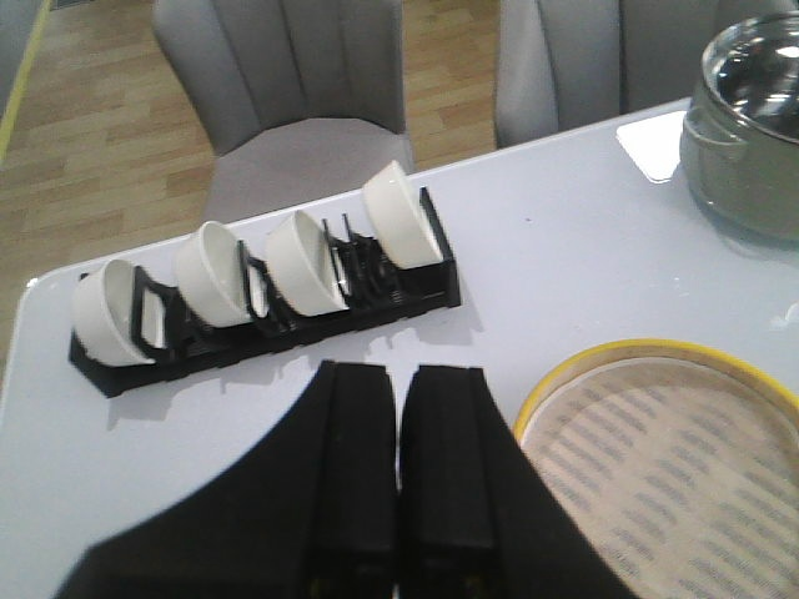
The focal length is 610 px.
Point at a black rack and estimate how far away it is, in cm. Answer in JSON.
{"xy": [381, 292], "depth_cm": 68.1}
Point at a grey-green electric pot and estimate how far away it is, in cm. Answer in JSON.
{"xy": [739, 144], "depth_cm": 60.7}
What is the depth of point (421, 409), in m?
0.099
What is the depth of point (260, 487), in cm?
7.6
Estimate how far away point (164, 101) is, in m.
2.654
